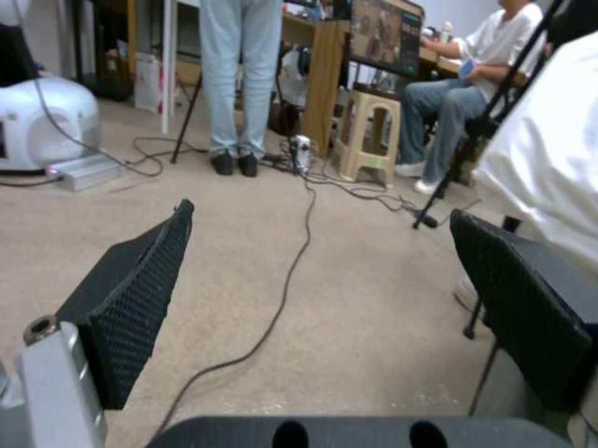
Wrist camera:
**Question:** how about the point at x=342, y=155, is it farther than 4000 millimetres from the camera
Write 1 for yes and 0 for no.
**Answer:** 0

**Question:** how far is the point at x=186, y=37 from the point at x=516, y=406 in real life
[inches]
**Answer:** ~168.6 inches

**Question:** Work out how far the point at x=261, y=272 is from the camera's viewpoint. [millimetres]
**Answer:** ~938 millimetres

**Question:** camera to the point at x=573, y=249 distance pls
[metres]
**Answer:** ~0.342 metres

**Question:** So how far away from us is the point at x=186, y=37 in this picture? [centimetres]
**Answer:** ~383.5 centimetres

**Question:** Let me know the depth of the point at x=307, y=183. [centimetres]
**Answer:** ~173.4 centimetres

